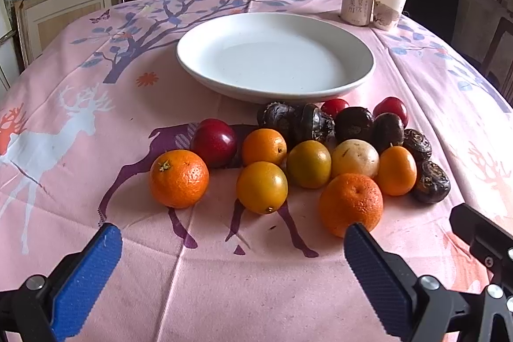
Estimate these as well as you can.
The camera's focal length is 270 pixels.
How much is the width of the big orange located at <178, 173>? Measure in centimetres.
4.3

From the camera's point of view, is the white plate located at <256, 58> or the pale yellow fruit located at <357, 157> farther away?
white plate

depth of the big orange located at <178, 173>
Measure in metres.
0.187

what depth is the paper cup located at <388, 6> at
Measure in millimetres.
408

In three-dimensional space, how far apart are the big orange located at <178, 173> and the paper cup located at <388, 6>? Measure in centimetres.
50.4

